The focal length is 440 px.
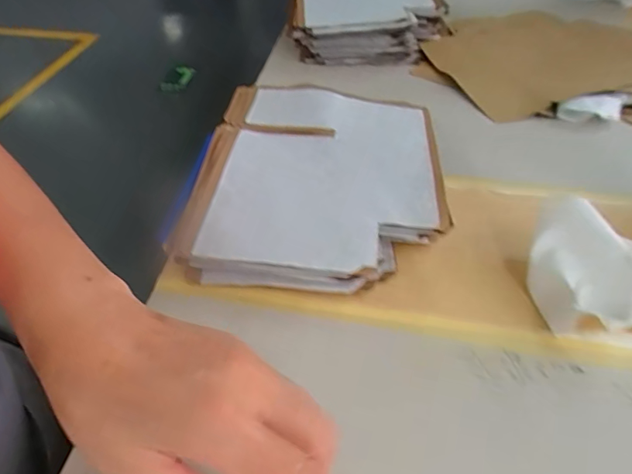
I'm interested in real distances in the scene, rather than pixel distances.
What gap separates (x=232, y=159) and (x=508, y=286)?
250mm

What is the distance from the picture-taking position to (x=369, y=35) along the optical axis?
57.3 cm

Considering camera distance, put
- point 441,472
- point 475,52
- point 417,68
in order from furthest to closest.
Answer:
point 475,52
point 417,68
point 441,472

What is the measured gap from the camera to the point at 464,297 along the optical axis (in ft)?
1.100

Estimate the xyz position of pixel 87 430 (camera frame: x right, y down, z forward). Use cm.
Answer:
(-9.0, 7.6, 16.9)

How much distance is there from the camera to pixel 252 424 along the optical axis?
0.169m

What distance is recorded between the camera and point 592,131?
19.94 inches

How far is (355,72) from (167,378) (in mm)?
531

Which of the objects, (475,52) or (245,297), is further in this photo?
(475,52)

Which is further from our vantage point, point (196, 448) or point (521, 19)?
point (521, 19)

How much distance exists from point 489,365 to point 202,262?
0.686 ft

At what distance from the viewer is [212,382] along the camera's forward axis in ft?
0.563

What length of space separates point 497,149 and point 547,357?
276 millimetres

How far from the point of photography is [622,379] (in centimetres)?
29.7

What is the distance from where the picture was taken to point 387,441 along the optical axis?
0.258 meters

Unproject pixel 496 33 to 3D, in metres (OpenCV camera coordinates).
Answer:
(0.258, -0.293, 0.663)

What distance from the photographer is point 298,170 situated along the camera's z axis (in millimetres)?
396

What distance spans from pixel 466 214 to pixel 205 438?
1.043ft

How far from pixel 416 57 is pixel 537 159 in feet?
0.708

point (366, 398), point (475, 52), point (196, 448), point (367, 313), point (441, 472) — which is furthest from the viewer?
point (475, 52)

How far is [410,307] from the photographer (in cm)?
32.7

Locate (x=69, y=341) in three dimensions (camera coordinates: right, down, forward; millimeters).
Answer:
(-102, 43, 177)

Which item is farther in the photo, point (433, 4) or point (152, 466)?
point (433, 4)
